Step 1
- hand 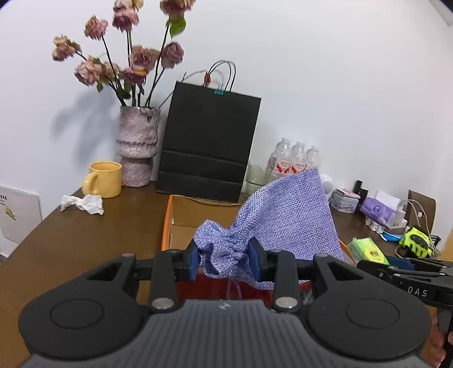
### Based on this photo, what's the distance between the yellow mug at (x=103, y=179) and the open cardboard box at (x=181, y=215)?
23.3 cm

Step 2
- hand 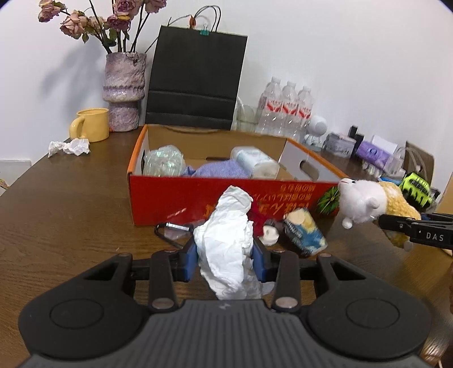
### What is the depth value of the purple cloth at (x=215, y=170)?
36.1 cm

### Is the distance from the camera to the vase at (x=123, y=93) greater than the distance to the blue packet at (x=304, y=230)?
Yep

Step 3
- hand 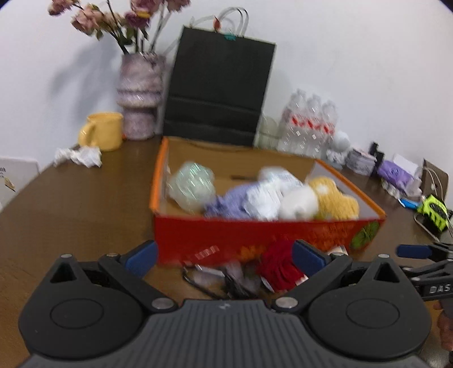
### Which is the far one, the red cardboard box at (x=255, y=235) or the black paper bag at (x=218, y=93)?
The black paper bag

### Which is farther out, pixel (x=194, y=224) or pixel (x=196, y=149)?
Pixel (x=196, y=149)

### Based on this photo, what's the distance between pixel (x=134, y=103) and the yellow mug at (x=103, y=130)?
11.3 cm

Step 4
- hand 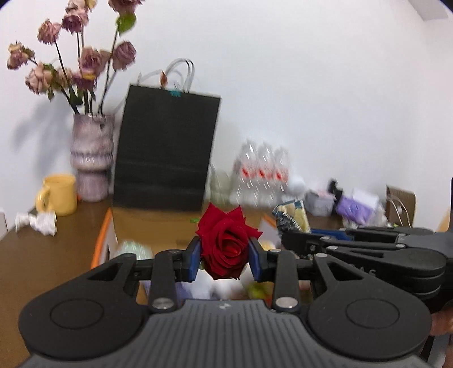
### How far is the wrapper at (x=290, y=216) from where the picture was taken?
19.6 cm

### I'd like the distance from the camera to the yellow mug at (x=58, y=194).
38.5 cm

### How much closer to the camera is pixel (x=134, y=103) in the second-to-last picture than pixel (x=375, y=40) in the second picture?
11.4 cm

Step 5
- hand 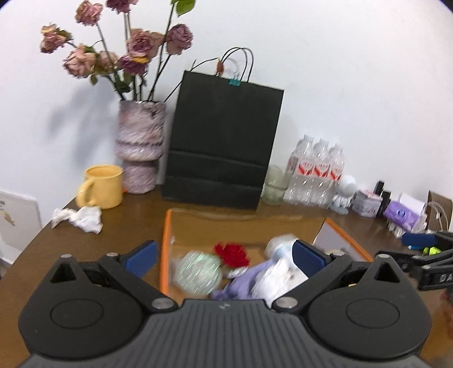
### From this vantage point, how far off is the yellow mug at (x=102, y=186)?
40.5 cm

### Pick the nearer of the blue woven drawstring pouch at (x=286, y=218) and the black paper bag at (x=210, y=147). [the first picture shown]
The blue woven drawstring pouch

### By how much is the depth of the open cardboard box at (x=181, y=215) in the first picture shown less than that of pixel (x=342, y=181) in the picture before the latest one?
42.5 cm

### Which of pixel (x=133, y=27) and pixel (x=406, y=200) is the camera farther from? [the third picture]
Pixel (x=406, y=200)

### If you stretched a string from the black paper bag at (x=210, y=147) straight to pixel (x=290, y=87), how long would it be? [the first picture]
37.6 cm

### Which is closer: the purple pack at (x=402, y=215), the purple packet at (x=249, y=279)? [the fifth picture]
The purple packet

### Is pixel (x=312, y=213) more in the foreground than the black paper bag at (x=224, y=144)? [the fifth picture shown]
Nope

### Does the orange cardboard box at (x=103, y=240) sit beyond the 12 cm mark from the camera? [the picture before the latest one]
Yep

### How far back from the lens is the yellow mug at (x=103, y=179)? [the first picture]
47.7 cm

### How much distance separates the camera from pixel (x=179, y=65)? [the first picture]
59.2 cm

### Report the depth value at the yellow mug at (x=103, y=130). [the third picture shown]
41.7 cm

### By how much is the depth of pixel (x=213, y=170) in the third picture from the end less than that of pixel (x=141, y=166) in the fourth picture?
11.1 cm

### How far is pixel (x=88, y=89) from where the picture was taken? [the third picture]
53.5 cm

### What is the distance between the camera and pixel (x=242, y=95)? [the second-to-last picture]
64.2 cm

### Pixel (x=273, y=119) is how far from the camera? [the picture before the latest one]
69.6 cm

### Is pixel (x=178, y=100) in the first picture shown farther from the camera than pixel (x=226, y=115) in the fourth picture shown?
Nope

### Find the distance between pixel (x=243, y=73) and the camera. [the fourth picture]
61.7 cm

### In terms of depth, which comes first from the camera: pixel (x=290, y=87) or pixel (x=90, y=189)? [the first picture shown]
Pixel (x=90, y=189)

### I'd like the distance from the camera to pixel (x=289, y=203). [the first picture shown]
16.0 cm

